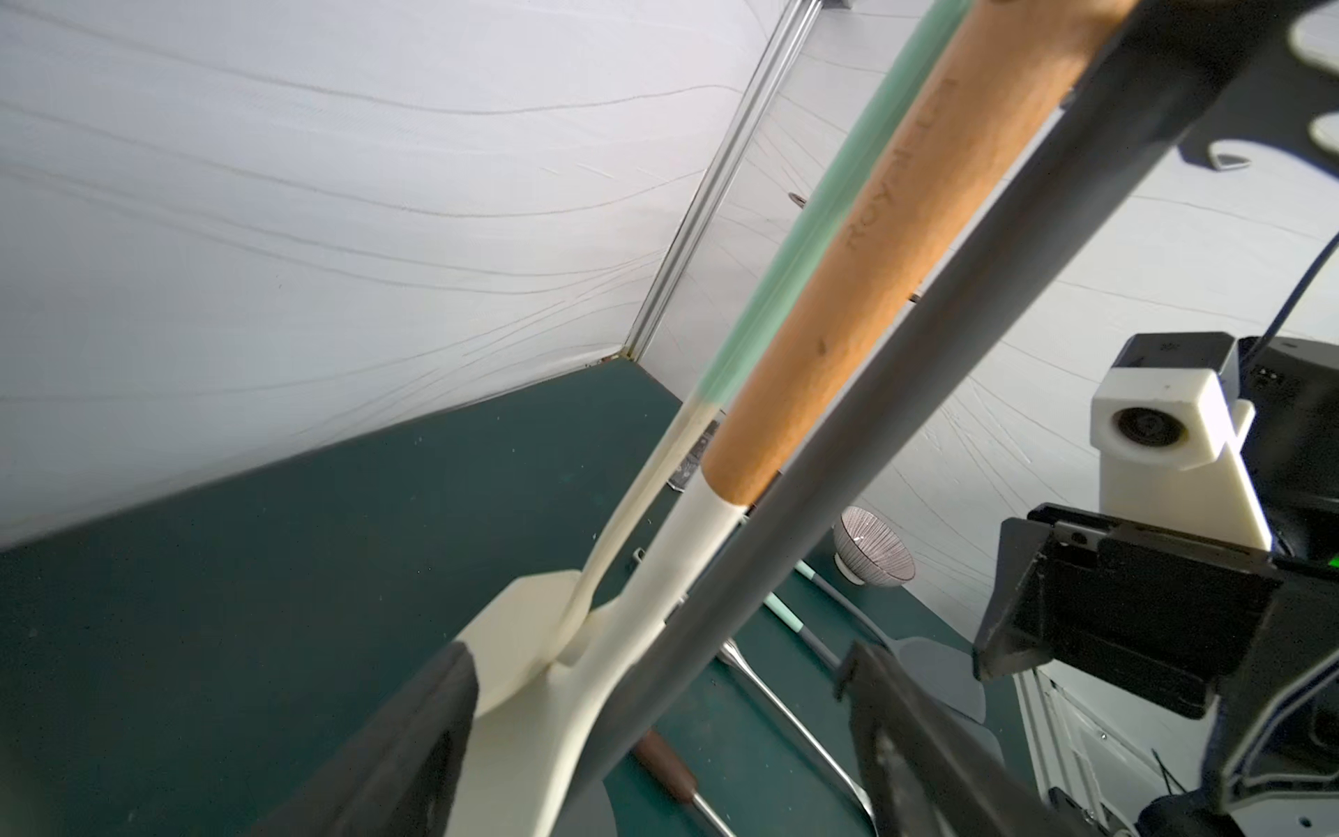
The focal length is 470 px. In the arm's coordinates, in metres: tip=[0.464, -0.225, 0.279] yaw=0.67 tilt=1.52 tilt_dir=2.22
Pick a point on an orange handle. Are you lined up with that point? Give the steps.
Orange handle: pixel (870, 252)
Where the gripper would land if lowered vertically: below the picture
Error right in the picture ~ 0.004 m
Error up in the picture ~ 0.031 m
Picture right, in the arm's axes = (cos(yaw), sin(yaw)) = (cos(0.67), sin(0.67)) = (0.784, 0.621)
Picture up, in the arm's axes = (-sin(yaw), cos(yaw)) = (-0.621, 0.784)
Move = error right * picture right + error up * picture up = 0.004 * (0.784, 0.621) + 0.031 * (-0.621, 0.784) = (-0.016, 0.027) m
Target = tip + move = (0.464, -0.225) + (-0.016, 0.027) = (0.448, -0.198) m
Distance to move = sqrt((-0.016)**2 + 0.027**2) = 0.031 m
Lined up (within 0.02 m)? 0.031 >= 0.02, so no
